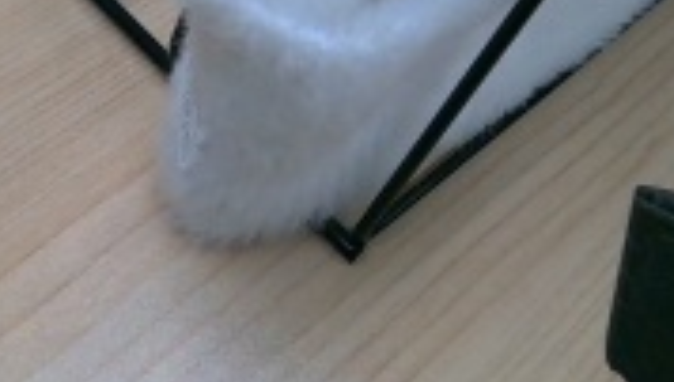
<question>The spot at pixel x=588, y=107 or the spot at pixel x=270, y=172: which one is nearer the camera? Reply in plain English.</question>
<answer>The spot at pixel x=270, y=172 is the nearer one.</answer>
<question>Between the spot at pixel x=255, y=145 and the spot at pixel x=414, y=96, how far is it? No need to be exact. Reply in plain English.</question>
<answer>It comes to 3 cm.</answer>
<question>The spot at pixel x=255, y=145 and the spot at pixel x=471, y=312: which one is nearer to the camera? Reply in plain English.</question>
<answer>The spot at pixel x=255, y=145 is nearer the lens.</answer>
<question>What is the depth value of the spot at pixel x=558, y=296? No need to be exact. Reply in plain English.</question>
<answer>Estimated at 19 cm.</answer>
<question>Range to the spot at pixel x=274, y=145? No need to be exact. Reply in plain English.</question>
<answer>The depth is 15 cm.</answer>
